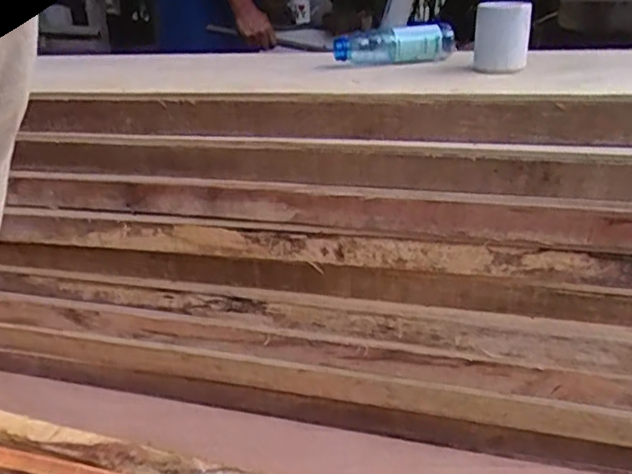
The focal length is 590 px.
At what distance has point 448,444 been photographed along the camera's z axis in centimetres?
102.3

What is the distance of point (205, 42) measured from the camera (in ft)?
5.67

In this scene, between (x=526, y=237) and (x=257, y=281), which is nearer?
(x=526, y=237)

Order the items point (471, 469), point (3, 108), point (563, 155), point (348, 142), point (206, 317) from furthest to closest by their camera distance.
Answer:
1. point (206, 317)
2. point (471, 469)
3. point (348, 142)
4. point (563, 155)
5. point (3, 108)

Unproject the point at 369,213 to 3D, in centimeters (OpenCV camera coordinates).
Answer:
(8.2, -3.6, 90.2)

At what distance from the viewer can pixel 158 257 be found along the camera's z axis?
3.522 feet

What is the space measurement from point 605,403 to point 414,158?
0.49 meters

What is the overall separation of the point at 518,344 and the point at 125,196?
2.255 feet

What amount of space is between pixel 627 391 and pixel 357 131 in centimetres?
57.6

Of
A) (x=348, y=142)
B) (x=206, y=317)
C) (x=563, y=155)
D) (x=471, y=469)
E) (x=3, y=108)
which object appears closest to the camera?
(x=3, y=108)

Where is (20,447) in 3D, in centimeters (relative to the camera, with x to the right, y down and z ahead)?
(-49.8, 35.5, 99.8)

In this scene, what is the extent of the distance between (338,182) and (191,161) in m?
0.25

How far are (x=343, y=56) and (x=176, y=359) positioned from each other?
2.134ft

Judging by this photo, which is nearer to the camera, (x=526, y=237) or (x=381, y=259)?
(x=526, y=237)

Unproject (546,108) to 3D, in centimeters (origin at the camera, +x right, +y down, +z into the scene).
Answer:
(30.4, -17.0, 76.9)

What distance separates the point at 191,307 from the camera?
108.3 cm

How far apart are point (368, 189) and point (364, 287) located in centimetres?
17.8

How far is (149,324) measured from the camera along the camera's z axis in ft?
3.71

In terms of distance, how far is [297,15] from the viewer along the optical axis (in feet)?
7.60

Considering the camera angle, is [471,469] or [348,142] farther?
[471,469]

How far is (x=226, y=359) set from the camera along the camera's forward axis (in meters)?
1.11

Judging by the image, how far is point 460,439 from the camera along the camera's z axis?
1.02 metres

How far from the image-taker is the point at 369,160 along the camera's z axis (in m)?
0.87
